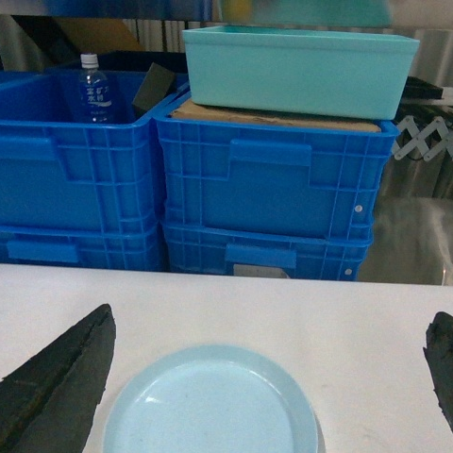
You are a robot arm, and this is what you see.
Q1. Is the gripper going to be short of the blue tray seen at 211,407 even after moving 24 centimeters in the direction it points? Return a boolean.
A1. False

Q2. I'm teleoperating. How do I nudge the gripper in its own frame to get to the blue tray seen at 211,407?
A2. 3.5 centimeters left, 25.0 centimeters down, 15.2 centimeters forward

